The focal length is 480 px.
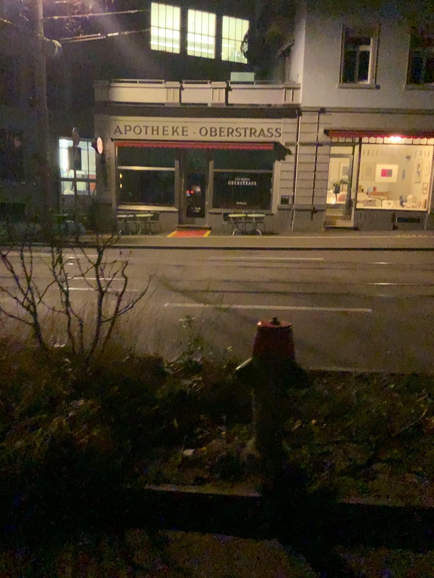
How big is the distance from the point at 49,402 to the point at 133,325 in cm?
83

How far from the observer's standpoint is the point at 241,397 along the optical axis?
2.96 metres

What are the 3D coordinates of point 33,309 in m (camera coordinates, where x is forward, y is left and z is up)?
(2.97, 1.12, -0.16)

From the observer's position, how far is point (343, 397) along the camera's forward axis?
3.19 meters

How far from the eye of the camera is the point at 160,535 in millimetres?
2135

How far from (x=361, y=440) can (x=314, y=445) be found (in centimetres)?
29

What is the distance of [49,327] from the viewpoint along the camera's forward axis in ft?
11.0

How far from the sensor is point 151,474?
96.0 inches

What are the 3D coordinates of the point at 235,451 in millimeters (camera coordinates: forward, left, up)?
(2545, -100, -893)

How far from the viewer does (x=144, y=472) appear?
2.45 metres

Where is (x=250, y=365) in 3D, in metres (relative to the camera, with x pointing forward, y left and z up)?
(2.40, -0.17, -0.41)

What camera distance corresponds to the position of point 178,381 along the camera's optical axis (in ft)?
10.6

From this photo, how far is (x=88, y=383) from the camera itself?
9.88ft

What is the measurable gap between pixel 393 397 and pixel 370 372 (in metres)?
0.39

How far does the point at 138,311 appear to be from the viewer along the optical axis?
3525 millimetres
